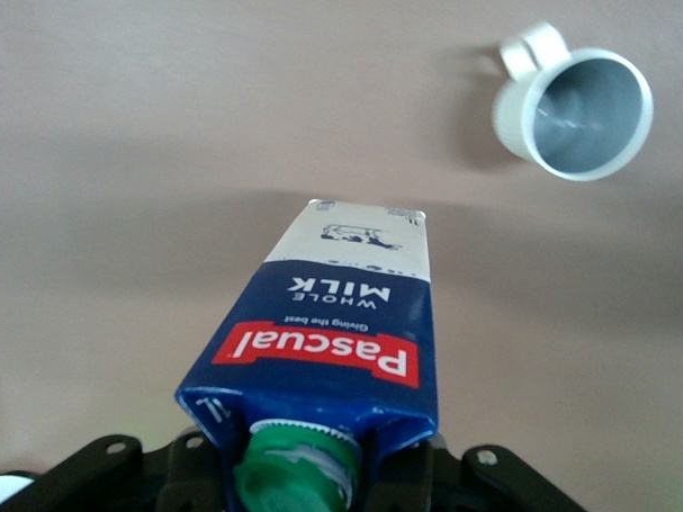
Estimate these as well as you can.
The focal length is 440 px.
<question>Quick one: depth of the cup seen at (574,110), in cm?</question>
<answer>about 37.0 cm</answer>
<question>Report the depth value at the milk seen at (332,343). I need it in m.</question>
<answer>about 0.120 m</answer>
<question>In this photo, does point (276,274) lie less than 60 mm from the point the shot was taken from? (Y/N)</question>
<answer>N</answer>
